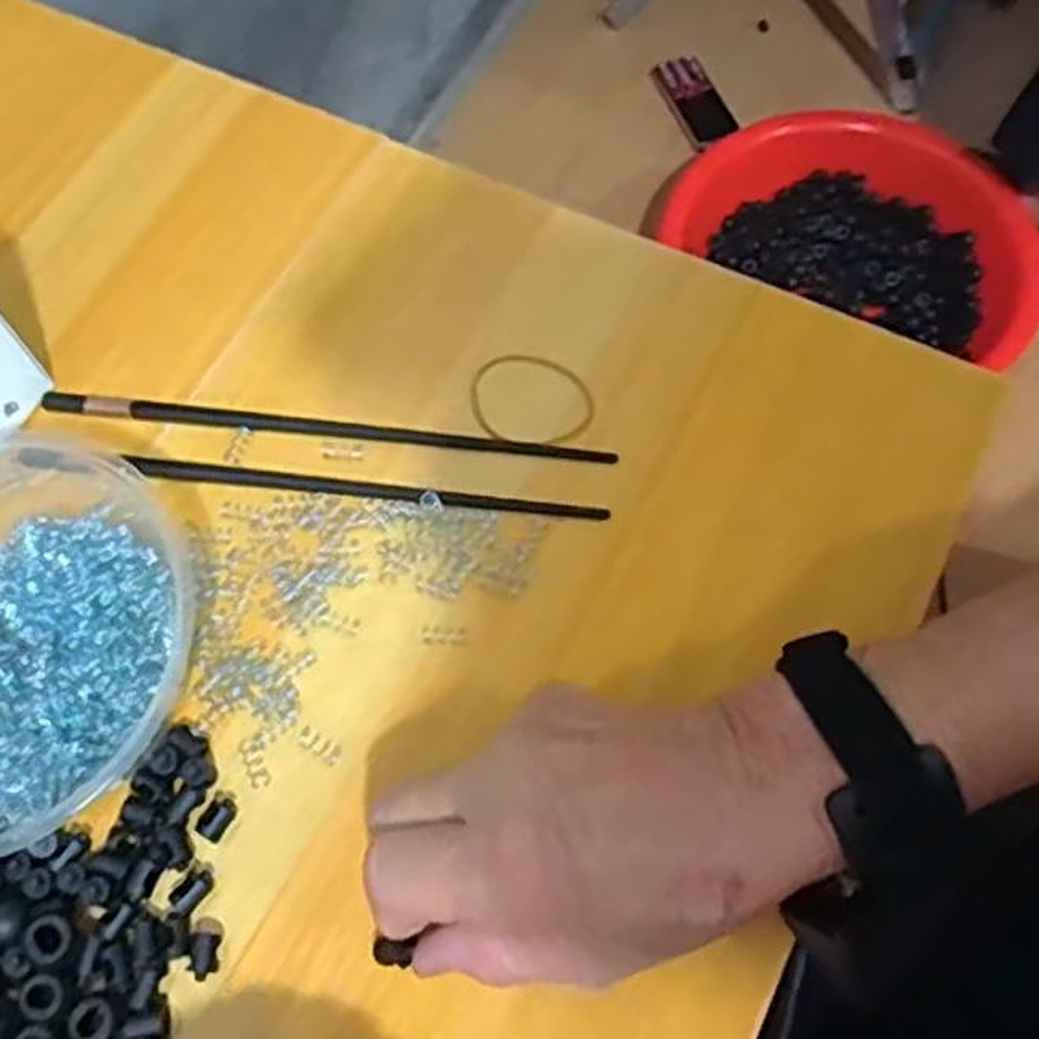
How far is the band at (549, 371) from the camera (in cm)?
42.2
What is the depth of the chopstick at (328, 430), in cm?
41.9
